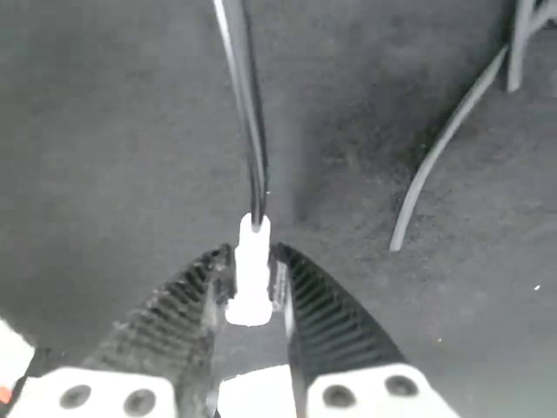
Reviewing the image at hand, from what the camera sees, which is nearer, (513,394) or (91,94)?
(91,94)

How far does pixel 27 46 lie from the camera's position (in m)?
0.114

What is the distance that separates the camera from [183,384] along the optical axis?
0.078 m

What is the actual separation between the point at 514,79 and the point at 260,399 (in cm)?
24.4

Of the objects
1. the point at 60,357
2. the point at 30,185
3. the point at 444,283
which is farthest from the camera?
the point at 60,357

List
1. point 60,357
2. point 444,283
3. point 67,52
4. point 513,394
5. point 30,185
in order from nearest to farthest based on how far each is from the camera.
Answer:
point 67,52 < point 30,185 < point 444,283 < point 60,357 < point 513,394

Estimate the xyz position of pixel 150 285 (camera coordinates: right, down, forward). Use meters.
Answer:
(-0.060, 0.039, 0.192)

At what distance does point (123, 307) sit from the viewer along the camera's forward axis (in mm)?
205

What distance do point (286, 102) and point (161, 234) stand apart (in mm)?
81

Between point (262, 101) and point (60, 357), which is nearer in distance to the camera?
point (262, 101)

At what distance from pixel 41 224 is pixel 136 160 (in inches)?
2.27

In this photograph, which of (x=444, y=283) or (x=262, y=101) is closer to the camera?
(x=262, y=101)

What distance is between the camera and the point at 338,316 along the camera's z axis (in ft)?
0.318

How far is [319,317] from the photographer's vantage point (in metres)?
0.097

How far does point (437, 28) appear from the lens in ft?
0.361

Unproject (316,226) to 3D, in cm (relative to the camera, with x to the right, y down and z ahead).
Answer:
(1.8, 1.0, 16.4)

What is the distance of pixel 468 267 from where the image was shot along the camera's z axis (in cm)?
18.1

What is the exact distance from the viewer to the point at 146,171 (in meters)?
0.145

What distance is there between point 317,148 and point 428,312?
0.120 meters

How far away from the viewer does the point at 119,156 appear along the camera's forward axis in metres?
0.141

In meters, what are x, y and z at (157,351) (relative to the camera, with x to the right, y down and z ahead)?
(-0.025, 0.031, 0.085)

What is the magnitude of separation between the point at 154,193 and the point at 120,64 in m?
0.051

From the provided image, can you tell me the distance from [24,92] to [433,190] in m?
0.144
